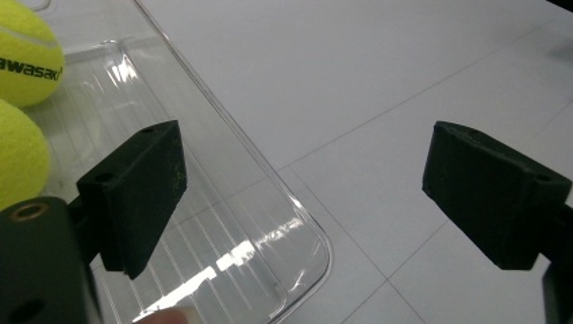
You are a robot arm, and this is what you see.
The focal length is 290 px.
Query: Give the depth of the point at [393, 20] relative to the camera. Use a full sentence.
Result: Looking through the camera, the point at [393, 20] is about 13.7 inches away.
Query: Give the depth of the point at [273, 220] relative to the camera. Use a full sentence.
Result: Looking through the camera, the point at [273, 220] is about 6.8 inches away.
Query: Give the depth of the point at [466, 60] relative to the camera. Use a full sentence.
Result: Looking through the camera, the point at [466, 60] is about 12.6 inches away.
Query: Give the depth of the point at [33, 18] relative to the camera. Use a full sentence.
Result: Looking through the camera, the point at [33, 18] is about 6.6 inches away.
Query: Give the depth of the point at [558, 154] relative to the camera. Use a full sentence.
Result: Looking through the camera, the point at [558, 154] is about 9.8 inches away.
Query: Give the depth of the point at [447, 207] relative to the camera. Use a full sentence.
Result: Looking through the camera, the point at [447, 207] is about 3.4 inches away.
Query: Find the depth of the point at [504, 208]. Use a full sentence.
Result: The point at [504, 208] is at a depth of 2.8 inches.
